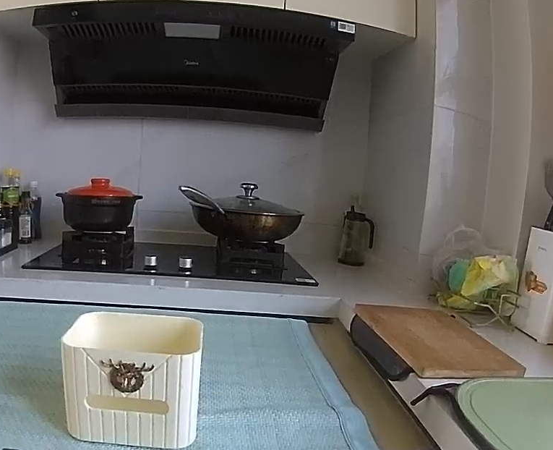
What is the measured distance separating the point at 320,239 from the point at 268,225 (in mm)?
456

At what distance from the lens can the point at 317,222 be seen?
5.218ft

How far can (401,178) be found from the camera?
50.21 inches

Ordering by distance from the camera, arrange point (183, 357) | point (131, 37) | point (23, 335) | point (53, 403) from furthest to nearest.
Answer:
point (131, 37) > point (23, 335) > point (53, 403) > point (183, 357)

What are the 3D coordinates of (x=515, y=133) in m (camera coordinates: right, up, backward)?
(0.616, 0.263, -1.018)

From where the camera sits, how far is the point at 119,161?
4.803 ft

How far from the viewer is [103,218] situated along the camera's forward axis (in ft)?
3.81

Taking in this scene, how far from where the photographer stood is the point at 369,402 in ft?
2.14

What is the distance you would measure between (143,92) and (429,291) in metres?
1.04

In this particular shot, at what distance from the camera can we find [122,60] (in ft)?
4.13

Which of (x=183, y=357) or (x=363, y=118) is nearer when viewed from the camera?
(x=183, y=357)

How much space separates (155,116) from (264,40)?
463 mm

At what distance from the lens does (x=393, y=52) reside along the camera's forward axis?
4.445 feet

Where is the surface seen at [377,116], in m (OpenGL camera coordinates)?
(0.354, 0.387, -1.498)

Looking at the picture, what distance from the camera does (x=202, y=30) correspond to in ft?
3.94

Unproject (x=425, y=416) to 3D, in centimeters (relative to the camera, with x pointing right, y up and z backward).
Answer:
(21.4, -25.2, -55.1)

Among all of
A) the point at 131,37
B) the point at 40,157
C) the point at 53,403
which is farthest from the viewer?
the point at 40,157

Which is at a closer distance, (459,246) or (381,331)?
(381,331)

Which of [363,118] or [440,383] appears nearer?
[440,383]

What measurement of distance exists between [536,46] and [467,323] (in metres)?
0.73

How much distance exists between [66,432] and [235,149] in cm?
118.9

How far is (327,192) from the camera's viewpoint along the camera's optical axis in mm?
1587

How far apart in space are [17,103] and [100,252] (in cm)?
72.5
